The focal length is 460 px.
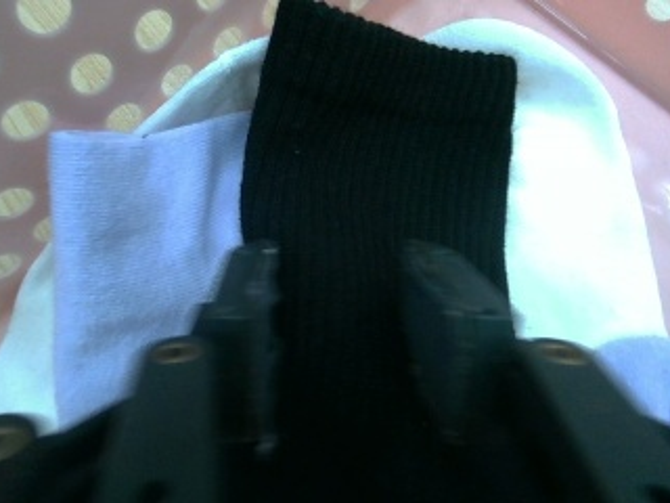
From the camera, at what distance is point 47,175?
0.094m

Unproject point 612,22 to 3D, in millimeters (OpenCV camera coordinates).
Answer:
(83, -69, 143)

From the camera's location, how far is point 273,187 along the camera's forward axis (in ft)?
0.310

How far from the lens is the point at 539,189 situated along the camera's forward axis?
0.435 ft

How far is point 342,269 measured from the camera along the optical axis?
95mm

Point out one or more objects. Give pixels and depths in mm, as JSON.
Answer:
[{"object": "pale lilac cloth", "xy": [137, 229], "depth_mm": 97}, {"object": "white cloth", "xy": [568, 210], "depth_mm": 131}, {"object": "black sock", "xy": [380, 158], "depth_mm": 100}]

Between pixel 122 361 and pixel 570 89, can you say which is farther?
pixel 570 89

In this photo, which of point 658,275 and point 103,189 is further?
point 658,275

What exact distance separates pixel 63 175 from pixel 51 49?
0.078 feet

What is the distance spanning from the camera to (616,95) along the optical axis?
148mm

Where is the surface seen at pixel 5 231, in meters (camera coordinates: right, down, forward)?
(-0.074, -0.004, 0.096)

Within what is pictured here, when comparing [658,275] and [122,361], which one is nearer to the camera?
[122,361]

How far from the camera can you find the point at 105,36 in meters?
0.081

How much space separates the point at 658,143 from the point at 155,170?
0.145m

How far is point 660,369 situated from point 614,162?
0.056m

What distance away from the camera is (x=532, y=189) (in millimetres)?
133

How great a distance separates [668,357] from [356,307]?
84mm

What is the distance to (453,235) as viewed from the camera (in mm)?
103
